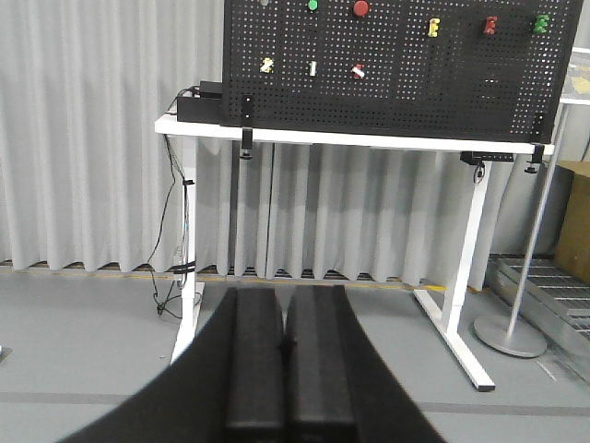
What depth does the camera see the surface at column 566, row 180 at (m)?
Depth: 2.279 m.
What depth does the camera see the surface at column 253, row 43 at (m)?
Depth: 1.236 m.
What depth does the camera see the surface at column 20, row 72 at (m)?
Depth: 1.862 m.
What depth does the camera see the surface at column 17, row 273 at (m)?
Depth: 2.070 m.
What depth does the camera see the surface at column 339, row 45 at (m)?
Depth: 1.260 m.
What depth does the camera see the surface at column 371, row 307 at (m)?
Depth: 2.019 m.
